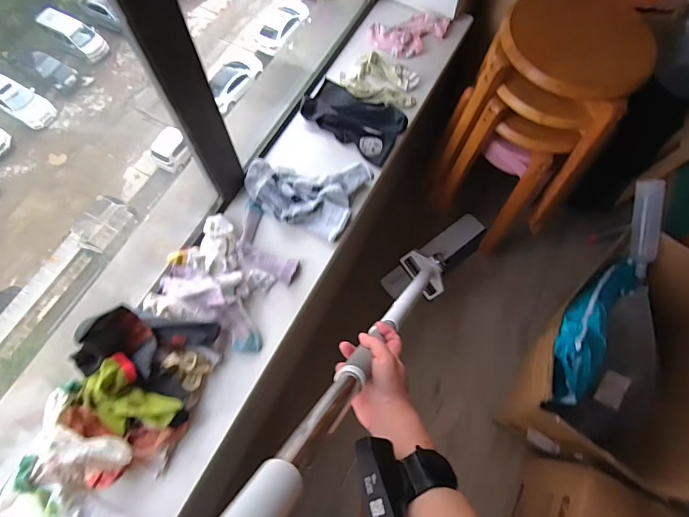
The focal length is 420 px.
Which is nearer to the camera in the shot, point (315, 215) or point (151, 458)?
point (151, 458)

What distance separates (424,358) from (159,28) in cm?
108.2

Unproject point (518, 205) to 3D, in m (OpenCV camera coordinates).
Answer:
(0.434, -0.133, 1.038)

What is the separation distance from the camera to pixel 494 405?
1.150m

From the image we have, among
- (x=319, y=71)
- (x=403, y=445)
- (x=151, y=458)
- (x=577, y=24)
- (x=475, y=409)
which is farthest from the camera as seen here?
(x=475, y=409)

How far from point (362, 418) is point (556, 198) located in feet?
2.635

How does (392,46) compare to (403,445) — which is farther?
(392,46)

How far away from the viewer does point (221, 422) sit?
71.0 cm

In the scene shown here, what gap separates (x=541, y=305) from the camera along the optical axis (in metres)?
1.299

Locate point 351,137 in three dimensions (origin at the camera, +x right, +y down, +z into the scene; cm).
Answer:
(1.6, -26.2, 90.3)

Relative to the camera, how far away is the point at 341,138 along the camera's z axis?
91.0 cm

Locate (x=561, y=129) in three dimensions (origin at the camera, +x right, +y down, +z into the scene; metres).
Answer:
(0.449, -0.268, 0.863)

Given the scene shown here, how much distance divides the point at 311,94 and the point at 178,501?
83.6 cm

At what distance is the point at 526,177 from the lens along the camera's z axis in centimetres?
95.7

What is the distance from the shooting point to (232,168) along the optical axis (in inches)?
32.11

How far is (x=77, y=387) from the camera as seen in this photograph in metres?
0.637

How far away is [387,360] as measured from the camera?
1.500ft

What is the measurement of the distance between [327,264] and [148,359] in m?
0.350

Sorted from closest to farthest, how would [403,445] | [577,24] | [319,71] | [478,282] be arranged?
[403,445]
[577,24]
[319,71]
[478,282]

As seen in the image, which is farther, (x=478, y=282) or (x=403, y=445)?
(x=478, y=282)

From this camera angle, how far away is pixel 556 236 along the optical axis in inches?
54.98

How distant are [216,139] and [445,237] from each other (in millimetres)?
837

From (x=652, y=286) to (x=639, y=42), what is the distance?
1.847 feet
